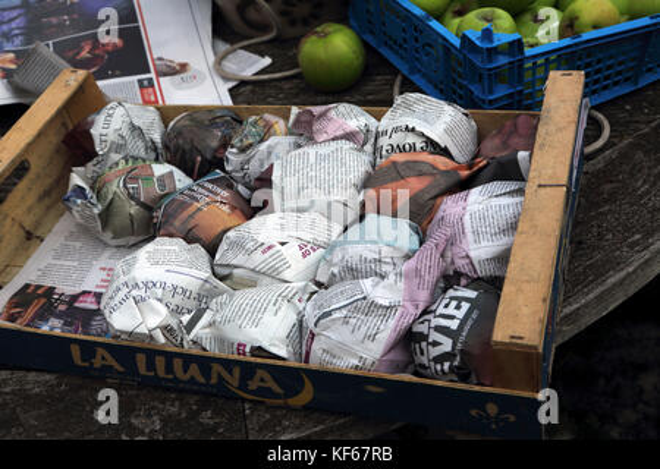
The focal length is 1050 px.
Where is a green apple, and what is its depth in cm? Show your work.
Position in the image: (332, 57)
Endpoints: (324, 24), (338, 90)
Size in pixels = √((338 − 324)² + (90 − 24)²) = 67 px
True size ≈ 8.0 cm
Depth = focal length × true size / size in pixels = 1050 × 8.0 / 67 = 125.4 cm
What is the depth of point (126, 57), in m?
1.352
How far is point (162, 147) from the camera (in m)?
1.144
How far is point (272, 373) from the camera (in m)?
0.853
